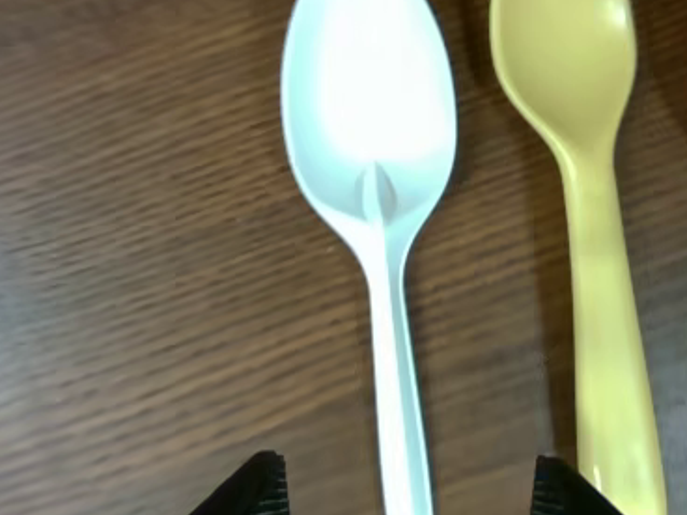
**Question:** Is the list [the white table spoon at pixel [374, 150], the yellow plastic spoon at pixel [587, 189]] already sorted by image x from smallest to largest, with x growing rightward?
**Answer:** Yes.

**Question:** Suppose someone exchanges the positions of the yellow plastic spoon at pixel [587, 189] and the white table spoon at pixel [374, 150]; where would the white table spoon at pixel [374, 150] sit relative to the yellow plastic spoon at pixel [587, 189] in the photo, right or left?
**Answer:** Right.

